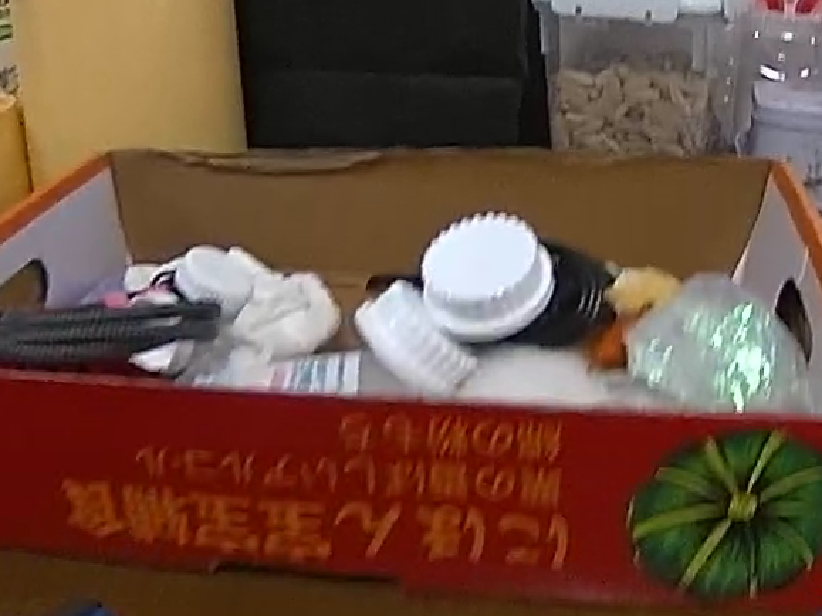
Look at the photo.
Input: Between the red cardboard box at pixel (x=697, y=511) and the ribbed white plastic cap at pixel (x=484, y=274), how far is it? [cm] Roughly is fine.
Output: 10
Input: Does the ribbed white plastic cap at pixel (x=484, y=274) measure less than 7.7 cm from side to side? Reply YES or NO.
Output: YES
